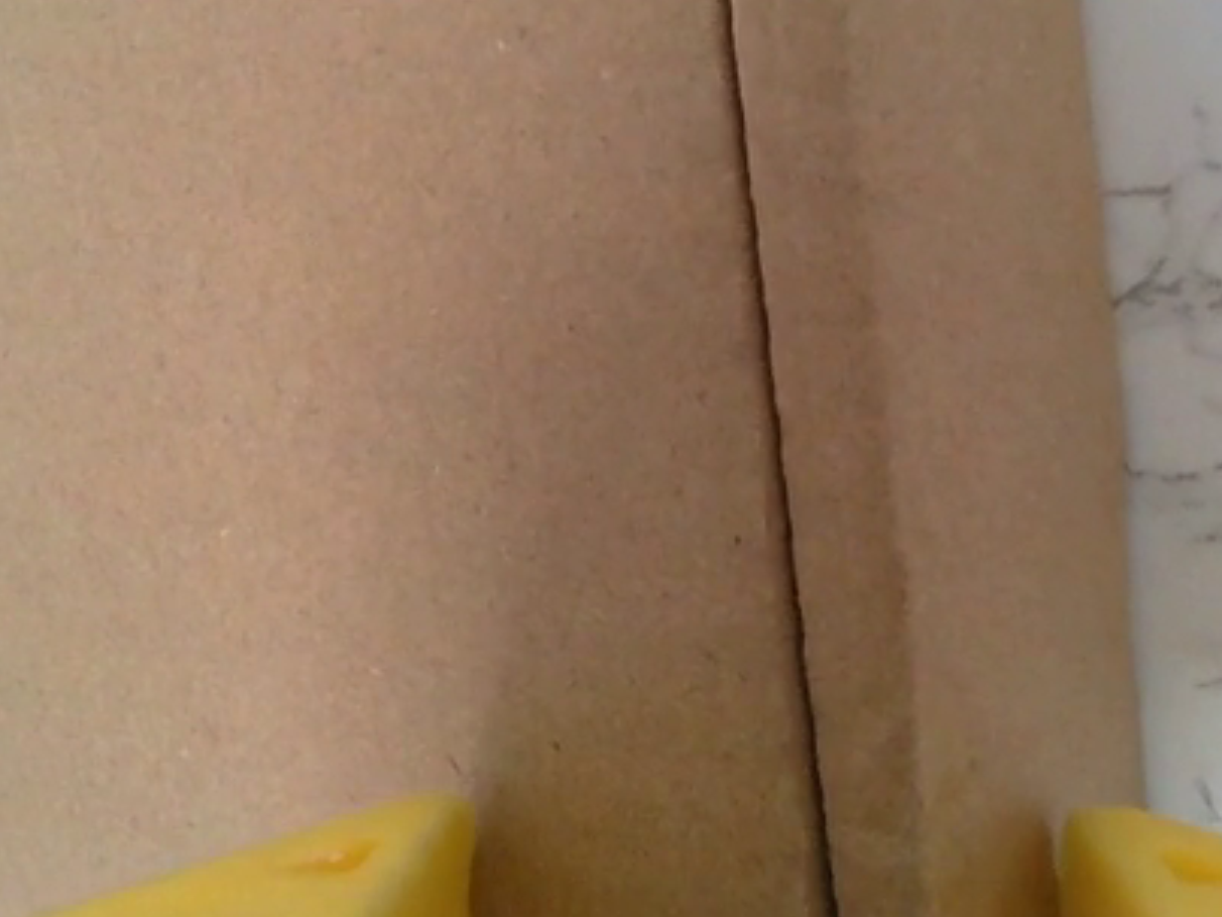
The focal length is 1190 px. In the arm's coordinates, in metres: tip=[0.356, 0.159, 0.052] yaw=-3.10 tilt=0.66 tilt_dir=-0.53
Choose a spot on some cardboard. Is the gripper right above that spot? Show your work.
Cardboard: pixel (297, 391)
Spot straight below the gripper: (772, 860)
Error right in the image: about -0.041 m
Error up in the image: about 0.036 m
Image right, in the arm's axes = (cos(yaw), sin(yaw)) = (cos(-3.10), sin(-3.10)) = (-0.999, -0.042)
Image up, in the arm's axes = (-sin(yaw), cos(yaw)) = (0.042, -0.999)
Move = error right * image right + error up * image up = -0.041 * (-0.999, -0.042) + 0.036 * (0.042, -0.999) = (0.042, -0.034) m
Goal = tip + move = (0.356, 0.159) + (0.042, -0.034) = (0.398, 0.125) m
Distance to move = sqrt(0.042^2 + (-0.034)^2) = 0.054 m
Lined up (within 0.02 m)? 0.054 >= 0.02, so no
